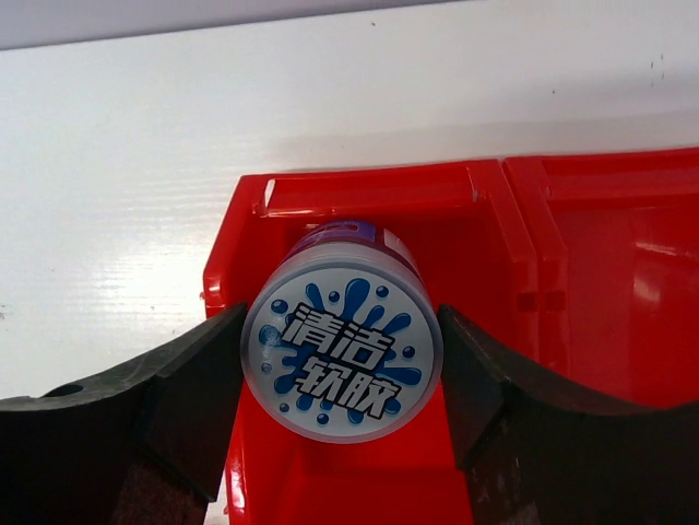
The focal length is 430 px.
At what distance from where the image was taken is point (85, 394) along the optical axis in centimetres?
6.7

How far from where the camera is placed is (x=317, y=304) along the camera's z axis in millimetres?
124

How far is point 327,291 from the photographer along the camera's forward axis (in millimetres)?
123

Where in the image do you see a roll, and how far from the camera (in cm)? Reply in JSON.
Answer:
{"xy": [341, 352], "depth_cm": 12.6}

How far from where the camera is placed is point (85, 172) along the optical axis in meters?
0.23

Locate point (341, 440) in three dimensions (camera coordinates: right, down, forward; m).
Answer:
(-0.006, 0.056, 0.133)

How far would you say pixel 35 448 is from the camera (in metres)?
0.05

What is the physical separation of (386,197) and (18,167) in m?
0.21

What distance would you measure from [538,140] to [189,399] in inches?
8.05

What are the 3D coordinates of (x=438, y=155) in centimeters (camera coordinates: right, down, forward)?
(4.1, -5.3, 22.1)

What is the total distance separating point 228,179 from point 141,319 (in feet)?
0.31

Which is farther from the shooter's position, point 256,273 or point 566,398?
point 256,273

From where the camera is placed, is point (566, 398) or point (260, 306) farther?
point (260, 306)

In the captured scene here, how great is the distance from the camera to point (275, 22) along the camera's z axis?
8.62 inches

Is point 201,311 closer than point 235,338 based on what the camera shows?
No

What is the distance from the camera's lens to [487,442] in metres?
0.07

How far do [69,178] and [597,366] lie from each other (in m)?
0.30

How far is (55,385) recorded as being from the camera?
24.8 cm
